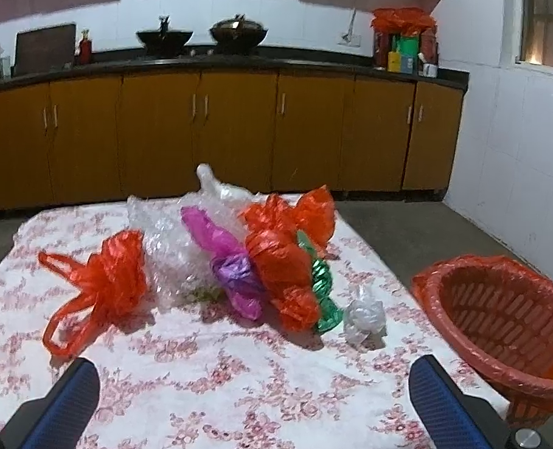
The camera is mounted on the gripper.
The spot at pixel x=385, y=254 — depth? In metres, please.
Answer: 1.592 metres
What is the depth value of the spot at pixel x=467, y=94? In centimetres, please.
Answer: 197.2 centimetres
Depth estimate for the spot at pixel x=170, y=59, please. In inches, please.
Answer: 63.7 inches
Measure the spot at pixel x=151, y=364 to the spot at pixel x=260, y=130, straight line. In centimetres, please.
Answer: 164.7 centimetres
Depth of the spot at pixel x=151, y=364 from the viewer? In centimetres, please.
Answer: 31.0 centimetres
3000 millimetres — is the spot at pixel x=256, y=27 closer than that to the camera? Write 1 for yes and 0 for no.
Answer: 1
